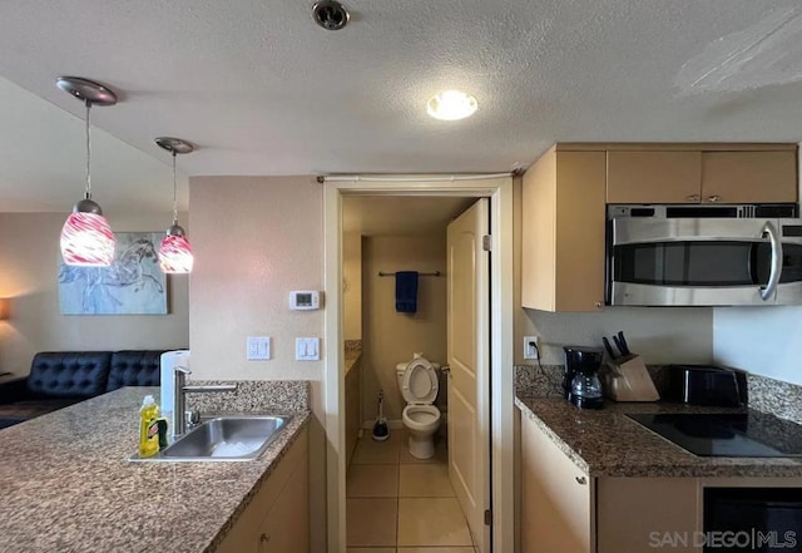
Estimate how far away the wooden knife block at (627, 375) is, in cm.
177.6
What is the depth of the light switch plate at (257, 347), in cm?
188.6
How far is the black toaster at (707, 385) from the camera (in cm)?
172.2
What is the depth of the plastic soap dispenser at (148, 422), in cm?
137.8
